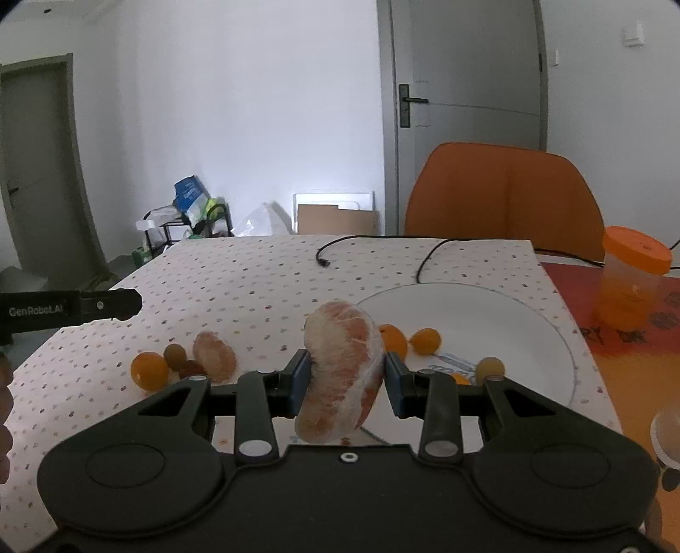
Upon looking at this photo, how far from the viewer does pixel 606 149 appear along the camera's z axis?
78.3 cm

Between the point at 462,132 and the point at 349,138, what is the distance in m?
0.577

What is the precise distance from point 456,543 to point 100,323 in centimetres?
47.6

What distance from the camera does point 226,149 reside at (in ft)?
5.454

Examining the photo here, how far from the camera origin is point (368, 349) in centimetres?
12.2

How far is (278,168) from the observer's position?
1674 mm

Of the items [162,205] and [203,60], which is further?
[162,205]

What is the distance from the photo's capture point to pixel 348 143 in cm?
154.5

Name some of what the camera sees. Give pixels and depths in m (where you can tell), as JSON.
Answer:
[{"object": "orange chair", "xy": [505, 200], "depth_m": 0.634}, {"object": "large peeled pomelo segment", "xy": [342, 370], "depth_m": 0.116}, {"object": "dark red fruit", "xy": [191, 368]}, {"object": "white plate", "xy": [501, 315], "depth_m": 0.280}, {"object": "orange-lidded jar", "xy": [633, 275]}, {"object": "black cable", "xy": [371, 237]}]

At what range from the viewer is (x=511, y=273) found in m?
0.399

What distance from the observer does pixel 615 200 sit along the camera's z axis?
778 mm

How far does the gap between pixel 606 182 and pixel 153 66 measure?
8.320 feet

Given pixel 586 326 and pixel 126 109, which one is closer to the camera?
pixel 586 326

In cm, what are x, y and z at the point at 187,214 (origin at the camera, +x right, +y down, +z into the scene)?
(-95.5, -39.7, 166.5)

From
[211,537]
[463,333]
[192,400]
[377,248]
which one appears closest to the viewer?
[211,537]

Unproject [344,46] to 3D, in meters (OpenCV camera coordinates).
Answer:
(-0.033, -1.195, 1.291)

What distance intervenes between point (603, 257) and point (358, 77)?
139.1 cm

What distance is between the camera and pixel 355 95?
55.76 inches
